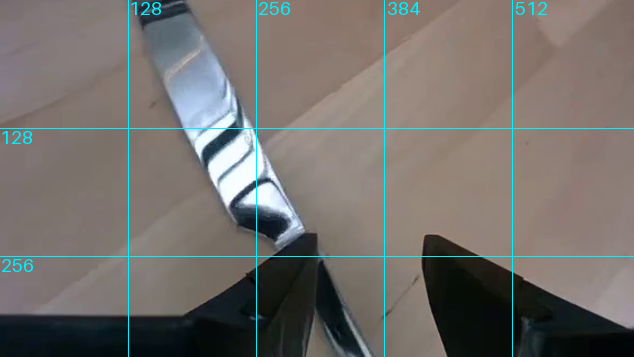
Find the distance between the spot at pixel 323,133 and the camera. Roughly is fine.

Approx. 13 cm

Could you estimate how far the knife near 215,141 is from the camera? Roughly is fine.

Approx. 12 cm

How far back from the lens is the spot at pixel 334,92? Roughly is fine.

Approx. 13 cm

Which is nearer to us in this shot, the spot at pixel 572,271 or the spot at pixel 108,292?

The spot at pixel 108,292

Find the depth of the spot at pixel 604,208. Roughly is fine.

Approx. 16 cm

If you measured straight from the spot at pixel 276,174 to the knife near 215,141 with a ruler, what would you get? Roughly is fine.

Approx. 2 cm

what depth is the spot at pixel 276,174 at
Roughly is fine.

Approx. 12 cm

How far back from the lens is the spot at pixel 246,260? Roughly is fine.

Approx. 11 cm

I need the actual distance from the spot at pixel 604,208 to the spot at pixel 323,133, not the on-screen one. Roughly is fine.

Approx. 14 cm

